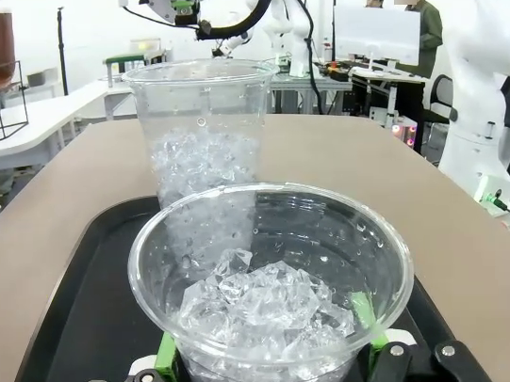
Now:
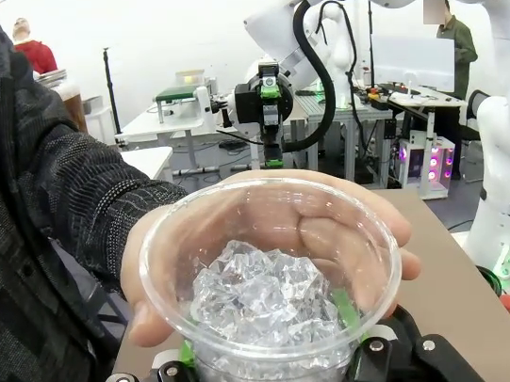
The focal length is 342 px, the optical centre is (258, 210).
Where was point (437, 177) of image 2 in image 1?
hidden
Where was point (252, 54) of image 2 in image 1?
hidden
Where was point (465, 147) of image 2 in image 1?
[427, 129]
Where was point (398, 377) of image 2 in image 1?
on the gripper
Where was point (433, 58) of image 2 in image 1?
[397, 30]
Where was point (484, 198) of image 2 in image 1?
[454, 120]
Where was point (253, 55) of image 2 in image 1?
hidden
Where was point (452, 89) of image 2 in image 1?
[415, 63]
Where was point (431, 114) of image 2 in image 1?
[393, 89]
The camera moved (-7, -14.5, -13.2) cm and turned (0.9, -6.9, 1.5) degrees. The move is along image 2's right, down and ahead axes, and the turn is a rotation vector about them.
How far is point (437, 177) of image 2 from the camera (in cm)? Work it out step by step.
Match in image 1: hidden, so can't triangulate
Depth by eye ~ 243.3 cm
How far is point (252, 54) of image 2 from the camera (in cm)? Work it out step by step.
Match in image 1: hidden, so can't triangulate
Depth by eye ~ 304.0 cm
